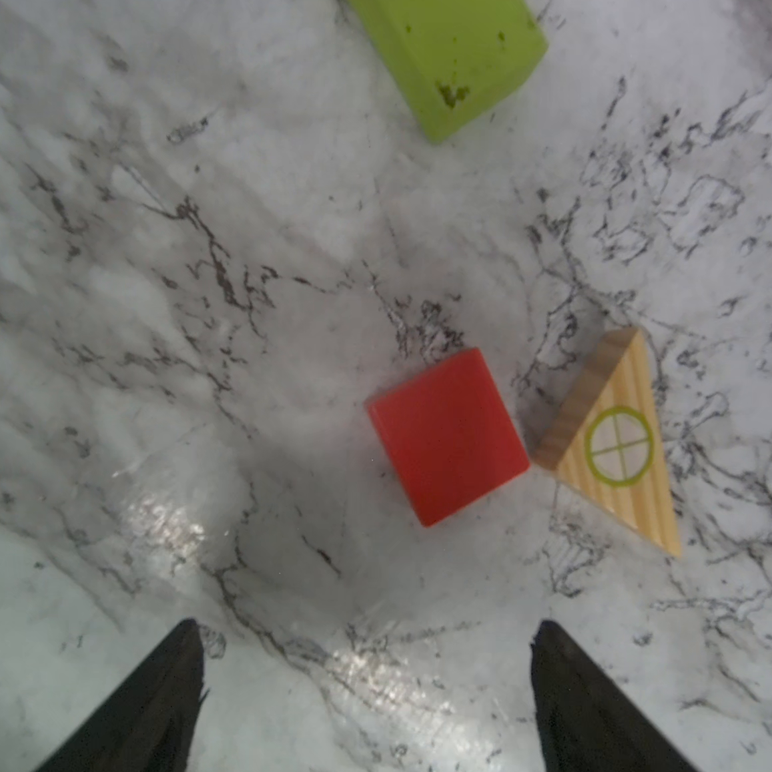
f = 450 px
Which piece, left or right, would the tan triangle at (614, 444) land in if the picture were sliced top to bottom at a point between the tan triangle at (614, 444) and the red cube at (447, 438)?

Right.

If one arm comes in from the left edge of the photo and another from the right, which arm is farther from the tan triangle at (614, 444), right or left?

Left.

